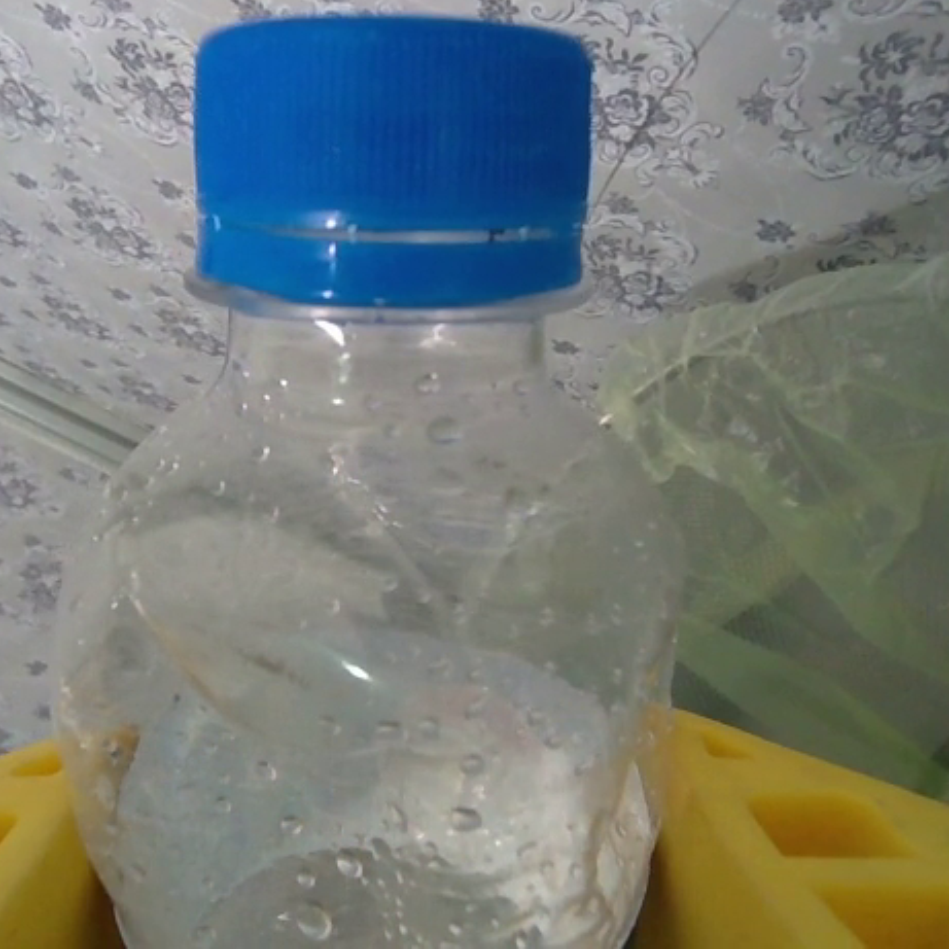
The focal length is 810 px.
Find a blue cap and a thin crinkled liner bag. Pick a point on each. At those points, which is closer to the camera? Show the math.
Blue cap: pixel (396, 161), depth: about 6.7 cm
Thin crinkled liner bag: pixel (826, 429), depth: about 26.9 cm
Depths: 6.7 < 26.9
Closer: blue cap
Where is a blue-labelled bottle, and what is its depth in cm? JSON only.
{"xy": [373, 593], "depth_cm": 7.0}
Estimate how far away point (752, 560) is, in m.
0.338
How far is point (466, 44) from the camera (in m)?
0.066
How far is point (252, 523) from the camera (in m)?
0.075
